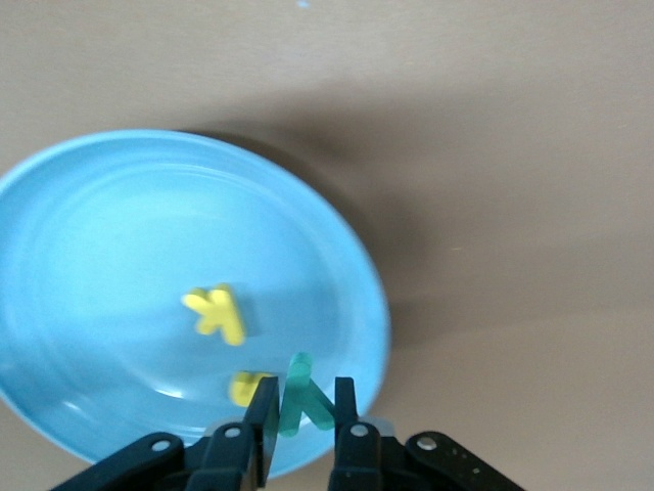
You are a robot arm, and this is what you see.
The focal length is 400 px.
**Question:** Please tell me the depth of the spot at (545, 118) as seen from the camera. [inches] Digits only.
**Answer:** 6.9

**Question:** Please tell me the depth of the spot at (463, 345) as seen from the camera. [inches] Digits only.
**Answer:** 8.6

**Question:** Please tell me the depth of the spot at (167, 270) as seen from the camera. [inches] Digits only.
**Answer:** 7.5

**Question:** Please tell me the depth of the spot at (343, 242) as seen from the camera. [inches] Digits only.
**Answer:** 6.8

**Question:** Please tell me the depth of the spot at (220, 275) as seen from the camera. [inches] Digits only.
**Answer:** 7.5

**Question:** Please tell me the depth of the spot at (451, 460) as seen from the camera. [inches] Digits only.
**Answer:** 4.0

